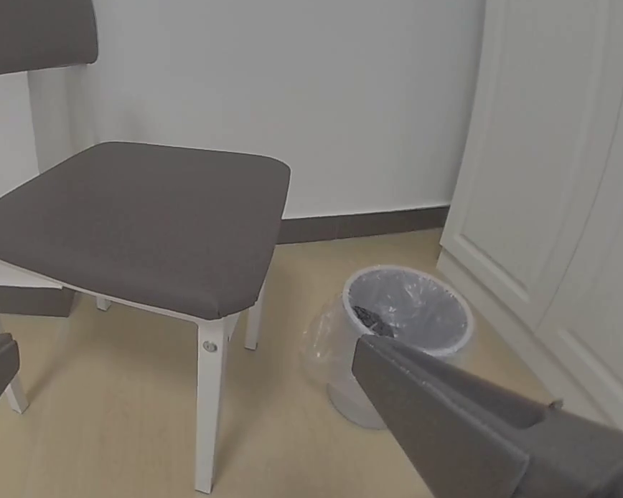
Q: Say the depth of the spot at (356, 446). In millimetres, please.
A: 696
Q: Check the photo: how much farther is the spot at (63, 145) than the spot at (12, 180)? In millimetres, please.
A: 153
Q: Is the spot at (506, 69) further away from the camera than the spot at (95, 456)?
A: Yes
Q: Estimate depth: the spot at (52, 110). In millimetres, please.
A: 613
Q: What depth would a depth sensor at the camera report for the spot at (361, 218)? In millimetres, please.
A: 1277
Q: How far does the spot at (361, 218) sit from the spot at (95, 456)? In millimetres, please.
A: 1010
